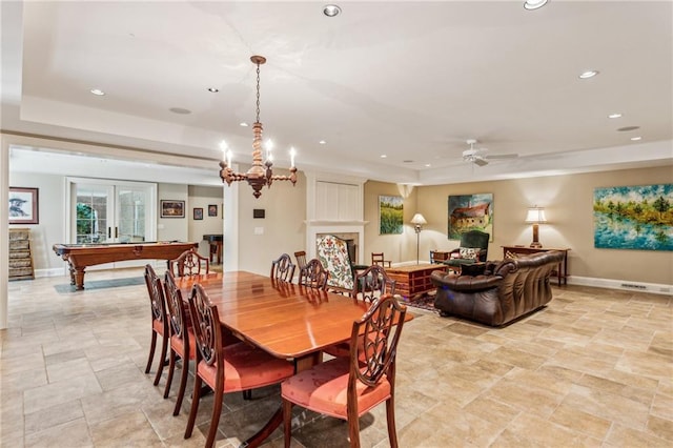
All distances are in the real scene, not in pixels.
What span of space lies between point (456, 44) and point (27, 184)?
32.1ft

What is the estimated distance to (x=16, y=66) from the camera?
8.21 feet

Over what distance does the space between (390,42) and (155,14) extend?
5.16 feet

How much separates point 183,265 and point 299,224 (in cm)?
343

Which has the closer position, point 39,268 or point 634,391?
point 634,391

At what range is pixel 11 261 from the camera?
295 inches

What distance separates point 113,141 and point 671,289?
9419 millimetres

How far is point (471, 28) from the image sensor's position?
233 cm

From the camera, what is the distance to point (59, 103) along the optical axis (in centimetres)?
381

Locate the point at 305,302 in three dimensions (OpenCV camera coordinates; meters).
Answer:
(-0.23, 0.58, 2.53)

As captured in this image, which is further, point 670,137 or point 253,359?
point 670,137

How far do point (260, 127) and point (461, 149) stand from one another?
4.39 metres

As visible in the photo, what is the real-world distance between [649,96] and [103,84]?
5479 millimetres

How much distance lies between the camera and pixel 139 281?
24.3ft

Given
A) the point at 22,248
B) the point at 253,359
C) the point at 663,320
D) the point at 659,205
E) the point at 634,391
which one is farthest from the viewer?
the point at 22,248

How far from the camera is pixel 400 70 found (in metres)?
2.97

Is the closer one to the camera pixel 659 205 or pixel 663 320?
pixel 663 320

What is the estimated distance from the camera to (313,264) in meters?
3.38

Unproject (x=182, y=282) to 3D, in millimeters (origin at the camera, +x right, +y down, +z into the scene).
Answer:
(-1476, 559, 3275)

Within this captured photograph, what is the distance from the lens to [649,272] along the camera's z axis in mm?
6375

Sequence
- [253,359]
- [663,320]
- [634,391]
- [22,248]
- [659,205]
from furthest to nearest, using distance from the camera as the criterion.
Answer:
[22,248] > [659,205] > [663,320] > [634,391] > [253,359]

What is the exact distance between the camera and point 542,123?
4.55 m

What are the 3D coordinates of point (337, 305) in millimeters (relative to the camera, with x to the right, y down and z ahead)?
(4, 583, 2445)
